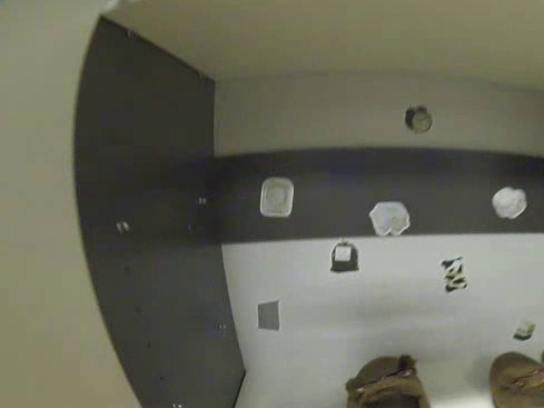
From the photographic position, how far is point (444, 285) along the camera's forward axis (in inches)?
15.40

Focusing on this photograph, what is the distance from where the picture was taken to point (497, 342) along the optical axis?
38.2 cm

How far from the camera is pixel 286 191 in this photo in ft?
1.368

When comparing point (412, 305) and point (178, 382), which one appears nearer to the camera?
point (178, 382)

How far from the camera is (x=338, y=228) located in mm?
409

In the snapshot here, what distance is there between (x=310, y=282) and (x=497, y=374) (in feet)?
0.847

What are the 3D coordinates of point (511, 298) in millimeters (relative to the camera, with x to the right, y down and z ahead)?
(312, 132, 375)

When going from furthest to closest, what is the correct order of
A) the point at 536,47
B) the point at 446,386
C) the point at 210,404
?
the point at 446,386, the point at 210,404, the point at 536,47

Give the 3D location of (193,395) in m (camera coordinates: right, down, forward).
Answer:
(-0.085, 0.187, 0.279)

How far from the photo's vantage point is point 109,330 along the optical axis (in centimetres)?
19.2

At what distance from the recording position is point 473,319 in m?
0.387

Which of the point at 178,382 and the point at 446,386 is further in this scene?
the point at 446,386

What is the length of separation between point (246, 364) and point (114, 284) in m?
0.317

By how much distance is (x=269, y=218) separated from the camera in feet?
1.389

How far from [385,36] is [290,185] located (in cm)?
21.4

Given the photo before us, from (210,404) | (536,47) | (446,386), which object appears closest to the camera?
(536,47)

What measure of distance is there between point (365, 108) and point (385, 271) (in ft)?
0.734

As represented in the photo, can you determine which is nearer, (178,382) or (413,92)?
(178,382)

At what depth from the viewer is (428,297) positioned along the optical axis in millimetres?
396

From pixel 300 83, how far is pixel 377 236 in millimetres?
226

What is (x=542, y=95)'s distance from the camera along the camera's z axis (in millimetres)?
346

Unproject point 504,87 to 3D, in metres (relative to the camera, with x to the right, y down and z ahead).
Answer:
(0.264, -0.185, 0.356)

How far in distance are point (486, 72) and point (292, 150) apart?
24.6 centimetres
